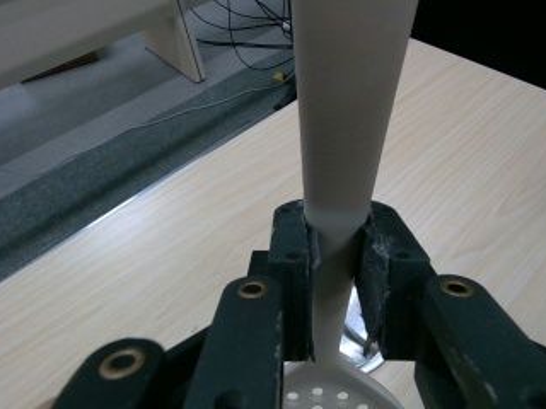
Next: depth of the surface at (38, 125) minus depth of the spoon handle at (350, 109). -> ~7.0 ft
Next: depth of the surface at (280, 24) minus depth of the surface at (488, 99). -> ~6.5 ft
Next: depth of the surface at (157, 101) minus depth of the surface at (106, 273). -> ~5.7 ft
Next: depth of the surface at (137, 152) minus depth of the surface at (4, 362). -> ~5.0 ft
